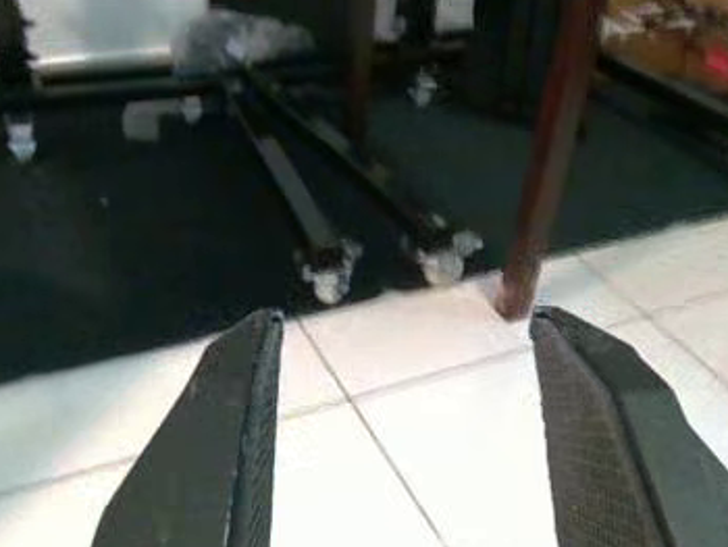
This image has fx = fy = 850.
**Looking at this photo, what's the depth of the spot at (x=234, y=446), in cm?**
approx. 8 centimetres

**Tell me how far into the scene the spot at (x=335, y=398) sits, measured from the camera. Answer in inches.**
approx. 43 inches

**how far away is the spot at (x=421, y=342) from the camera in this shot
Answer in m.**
approx. 1.19 metres

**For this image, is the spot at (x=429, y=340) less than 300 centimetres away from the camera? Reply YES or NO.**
YES

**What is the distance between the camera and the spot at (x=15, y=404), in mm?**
approx. 1038 millimetres

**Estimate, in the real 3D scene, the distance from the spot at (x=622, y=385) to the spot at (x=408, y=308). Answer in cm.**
approx. 117 centimetres

